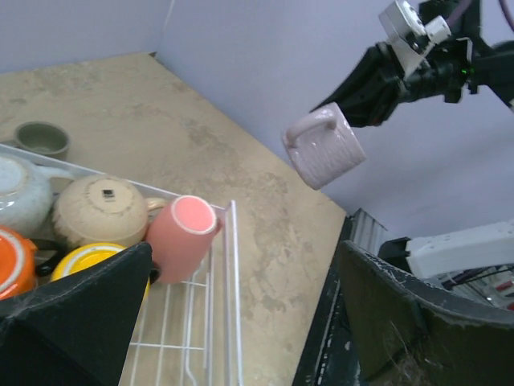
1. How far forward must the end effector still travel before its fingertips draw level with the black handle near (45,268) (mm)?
Approximately 86 mm.
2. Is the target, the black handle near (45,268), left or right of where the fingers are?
Left.
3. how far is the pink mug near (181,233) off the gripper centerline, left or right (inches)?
3.1 in left.
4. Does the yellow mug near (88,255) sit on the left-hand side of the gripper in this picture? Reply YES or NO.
YES.
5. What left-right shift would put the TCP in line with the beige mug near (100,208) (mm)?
159 mm left.
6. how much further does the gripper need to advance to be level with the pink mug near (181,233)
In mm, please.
Approximately 122 mm.
